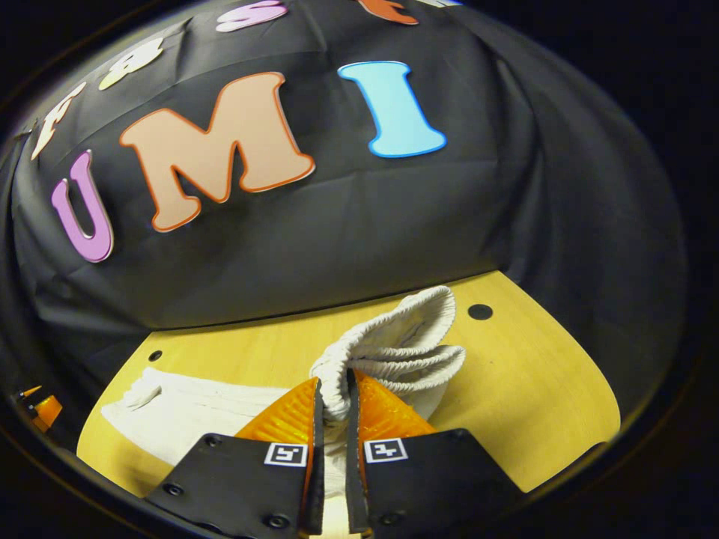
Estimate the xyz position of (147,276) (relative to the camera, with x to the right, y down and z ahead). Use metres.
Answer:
(-0.564, 0.017, 0.464)

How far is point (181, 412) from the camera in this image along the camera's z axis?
0.869ft

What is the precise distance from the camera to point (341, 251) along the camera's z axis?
0.508m

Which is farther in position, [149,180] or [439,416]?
[149,180]

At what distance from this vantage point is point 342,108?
38.8cm

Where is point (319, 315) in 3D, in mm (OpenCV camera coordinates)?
(-93, 123, 550)

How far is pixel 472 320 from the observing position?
431 millimetres

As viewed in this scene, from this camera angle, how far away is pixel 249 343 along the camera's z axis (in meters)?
0.477

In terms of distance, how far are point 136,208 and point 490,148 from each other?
865mm

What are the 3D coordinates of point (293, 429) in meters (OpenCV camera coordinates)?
(-0.025, 0.076, 0.077)

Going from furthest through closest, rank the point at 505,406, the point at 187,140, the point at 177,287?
the point at 177,287, the point at 187,140, the point at 505,406

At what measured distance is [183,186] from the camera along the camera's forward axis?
1.266 feet

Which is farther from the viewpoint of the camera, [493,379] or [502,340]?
[502,340]

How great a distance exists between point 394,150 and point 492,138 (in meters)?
0.272

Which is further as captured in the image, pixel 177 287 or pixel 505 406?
pixel 177 287

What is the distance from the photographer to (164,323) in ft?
1.713

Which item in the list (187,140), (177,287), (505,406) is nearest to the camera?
(505,406)

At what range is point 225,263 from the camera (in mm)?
481

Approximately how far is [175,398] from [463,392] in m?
0.502

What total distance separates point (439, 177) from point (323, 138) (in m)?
0.254

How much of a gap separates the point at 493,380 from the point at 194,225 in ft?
2.138

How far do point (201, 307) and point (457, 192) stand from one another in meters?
0.695

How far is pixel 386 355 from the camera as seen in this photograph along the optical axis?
6.55 inches
